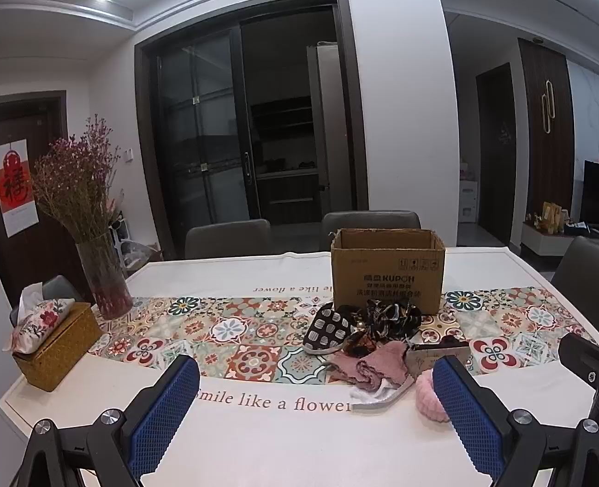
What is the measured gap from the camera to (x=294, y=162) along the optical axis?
391.8 cm

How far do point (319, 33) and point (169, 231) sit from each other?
8.411 ft

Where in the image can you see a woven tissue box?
[54,343]

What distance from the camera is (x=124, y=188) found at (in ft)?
6.35

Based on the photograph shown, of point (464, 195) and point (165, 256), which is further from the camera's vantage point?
point (464, 195)

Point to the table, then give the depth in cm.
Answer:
(272, 470), 27.7 cm

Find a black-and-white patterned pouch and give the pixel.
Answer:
(325, 329)

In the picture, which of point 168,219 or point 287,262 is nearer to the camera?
point 287,262

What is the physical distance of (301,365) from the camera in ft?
1.54

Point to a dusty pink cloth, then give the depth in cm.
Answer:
(376, 367), 39.9 cm

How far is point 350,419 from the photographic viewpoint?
13.59 inches

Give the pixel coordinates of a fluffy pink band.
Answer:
[429,399]

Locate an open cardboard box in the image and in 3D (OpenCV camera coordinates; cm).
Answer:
[387, 269], at (17.4, 4.9, 54.0)

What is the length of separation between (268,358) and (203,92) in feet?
6.20

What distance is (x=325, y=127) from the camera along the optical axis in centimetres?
181.5

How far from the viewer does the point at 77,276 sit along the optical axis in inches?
66.48

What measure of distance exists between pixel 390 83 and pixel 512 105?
1908 mm

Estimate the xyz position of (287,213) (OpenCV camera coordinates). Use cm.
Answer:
(-15.7, -40.8, 384.0)

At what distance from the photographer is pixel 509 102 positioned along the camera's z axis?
85.56 inches

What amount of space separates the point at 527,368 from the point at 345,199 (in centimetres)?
163.5

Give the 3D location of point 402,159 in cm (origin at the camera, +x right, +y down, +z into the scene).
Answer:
(60.8, -52.1, 158.0)

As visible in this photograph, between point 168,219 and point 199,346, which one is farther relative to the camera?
point 168,219

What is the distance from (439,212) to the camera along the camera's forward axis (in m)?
1.64
